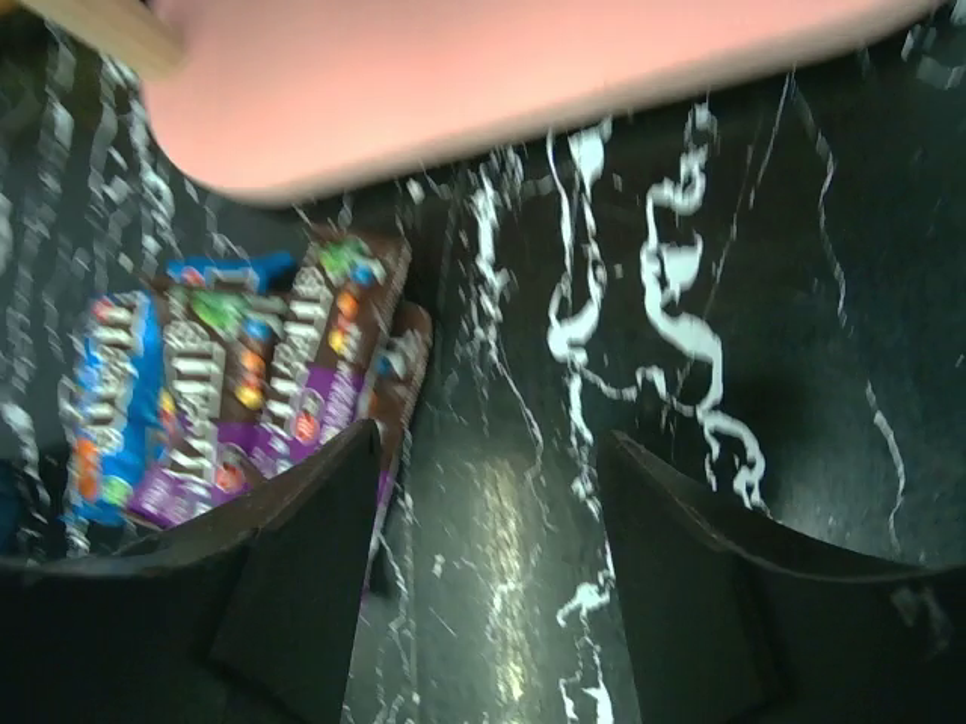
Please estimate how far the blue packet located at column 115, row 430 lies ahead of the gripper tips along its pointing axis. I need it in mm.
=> 80 mm or so.
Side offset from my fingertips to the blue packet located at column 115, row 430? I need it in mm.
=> That's 180 mm to the left.
